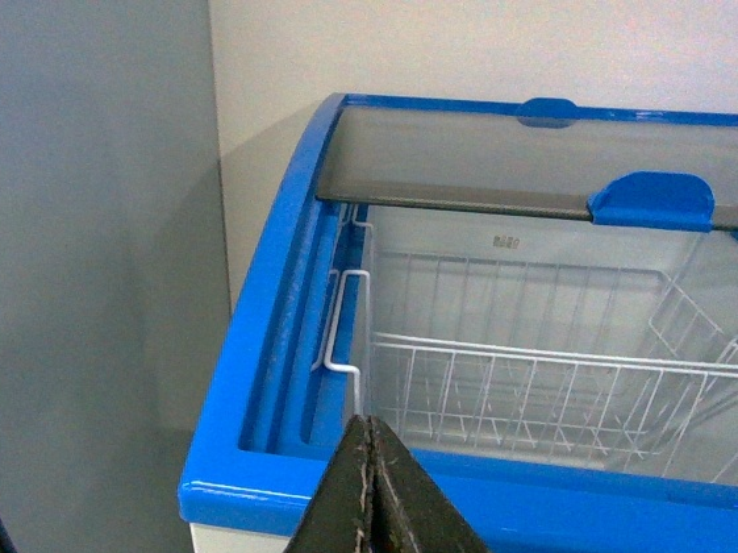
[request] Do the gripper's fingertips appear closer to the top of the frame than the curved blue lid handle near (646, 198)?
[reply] No.
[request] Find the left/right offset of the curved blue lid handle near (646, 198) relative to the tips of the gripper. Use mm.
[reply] 227 millimetres right, more or less.
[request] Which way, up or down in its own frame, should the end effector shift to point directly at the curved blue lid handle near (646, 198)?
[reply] Move down.
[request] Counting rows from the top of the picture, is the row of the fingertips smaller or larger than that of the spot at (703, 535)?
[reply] The row number is smaller for the fingertips.
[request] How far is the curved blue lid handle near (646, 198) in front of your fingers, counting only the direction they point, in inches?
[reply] Roughly 11.3 inches.
